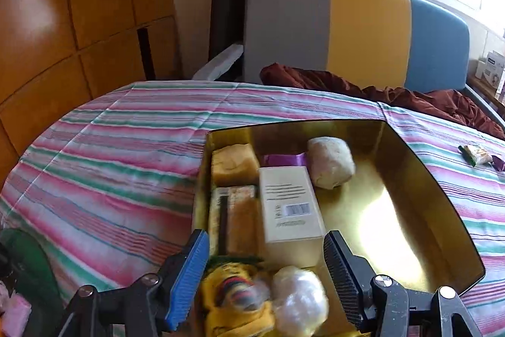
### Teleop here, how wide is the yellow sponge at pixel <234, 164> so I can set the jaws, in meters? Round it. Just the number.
0.06

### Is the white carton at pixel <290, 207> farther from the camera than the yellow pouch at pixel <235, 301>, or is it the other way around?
white carton

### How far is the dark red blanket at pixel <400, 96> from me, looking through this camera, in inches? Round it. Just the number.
19

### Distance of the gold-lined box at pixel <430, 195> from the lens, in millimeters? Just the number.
236

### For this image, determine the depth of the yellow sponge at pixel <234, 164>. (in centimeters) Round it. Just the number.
28

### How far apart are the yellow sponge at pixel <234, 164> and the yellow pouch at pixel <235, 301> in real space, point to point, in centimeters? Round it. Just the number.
17

